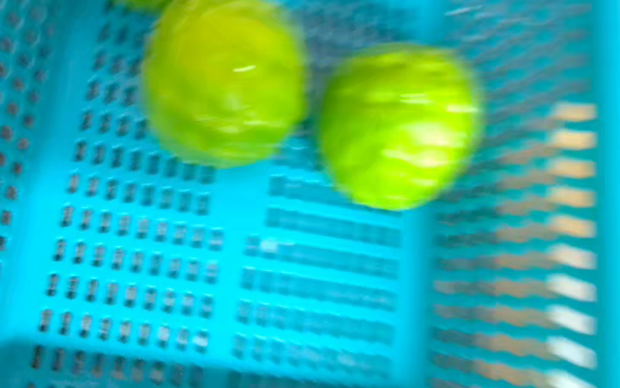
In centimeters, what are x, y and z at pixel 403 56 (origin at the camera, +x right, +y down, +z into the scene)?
(3.8, -5.5, 21.8)

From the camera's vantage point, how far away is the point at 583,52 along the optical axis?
0.206 meters

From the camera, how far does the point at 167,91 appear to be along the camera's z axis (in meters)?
0.196

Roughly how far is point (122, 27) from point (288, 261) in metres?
0.143

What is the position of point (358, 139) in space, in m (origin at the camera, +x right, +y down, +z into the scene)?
(0.020, -0.022, 0.220)

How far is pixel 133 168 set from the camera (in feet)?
0.819

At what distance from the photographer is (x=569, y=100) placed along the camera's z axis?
0.208 m

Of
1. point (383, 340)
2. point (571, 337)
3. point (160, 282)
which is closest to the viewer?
point (571, 337)

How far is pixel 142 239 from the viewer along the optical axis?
24.0cm

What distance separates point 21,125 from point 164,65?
7.8 cm

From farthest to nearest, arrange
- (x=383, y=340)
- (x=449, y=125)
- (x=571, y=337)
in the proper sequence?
(x=383, y=340), (x=449, y=125), (x=571, y=337)

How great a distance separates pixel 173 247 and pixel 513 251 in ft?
0.501

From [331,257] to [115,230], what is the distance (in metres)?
0.108

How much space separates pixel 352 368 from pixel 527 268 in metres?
0.096

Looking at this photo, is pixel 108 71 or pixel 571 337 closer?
pixel 571 337

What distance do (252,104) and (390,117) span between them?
5.8cm

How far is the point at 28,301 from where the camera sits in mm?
223

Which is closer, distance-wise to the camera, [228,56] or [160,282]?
[228,56]

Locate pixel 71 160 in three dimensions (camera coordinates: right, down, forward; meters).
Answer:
(-0.118, -0.016, 0.239)

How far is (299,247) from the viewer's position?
25.9cm

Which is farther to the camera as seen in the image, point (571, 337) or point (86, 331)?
point (86, 331)

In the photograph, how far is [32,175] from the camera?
0.229 meters

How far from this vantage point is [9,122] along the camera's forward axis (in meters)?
0.208
